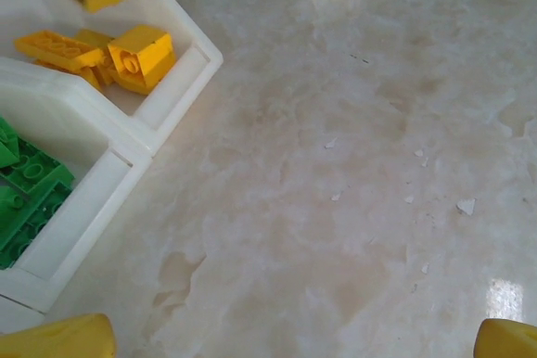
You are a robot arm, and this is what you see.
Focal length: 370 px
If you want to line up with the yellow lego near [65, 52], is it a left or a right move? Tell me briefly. Left.
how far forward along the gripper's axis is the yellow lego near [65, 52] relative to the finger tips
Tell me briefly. Estimated 25.4 centimeters.
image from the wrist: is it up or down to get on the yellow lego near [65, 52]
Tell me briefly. Should be up.
